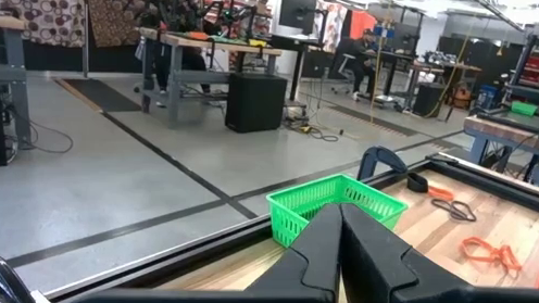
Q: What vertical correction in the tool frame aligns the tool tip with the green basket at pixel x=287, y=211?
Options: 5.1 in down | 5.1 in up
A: 5.1 in down
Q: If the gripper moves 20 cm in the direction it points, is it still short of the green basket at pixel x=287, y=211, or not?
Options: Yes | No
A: Yes
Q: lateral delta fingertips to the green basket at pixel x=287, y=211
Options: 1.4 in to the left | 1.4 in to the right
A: 1.4 in to the left
